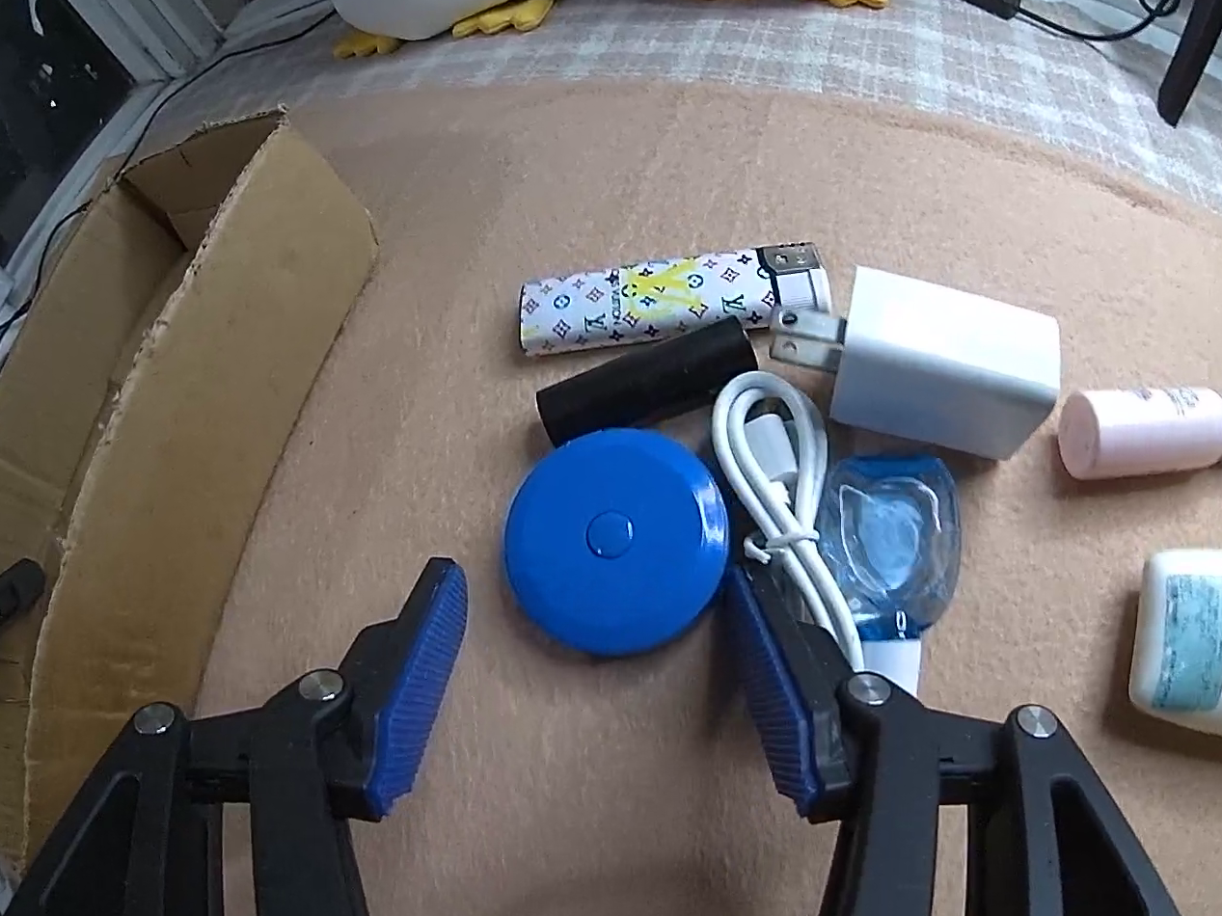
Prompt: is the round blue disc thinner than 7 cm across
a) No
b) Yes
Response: b)

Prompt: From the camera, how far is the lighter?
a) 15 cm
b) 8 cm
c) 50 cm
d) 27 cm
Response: a)

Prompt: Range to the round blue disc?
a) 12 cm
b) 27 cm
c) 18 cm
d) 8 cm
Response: a)

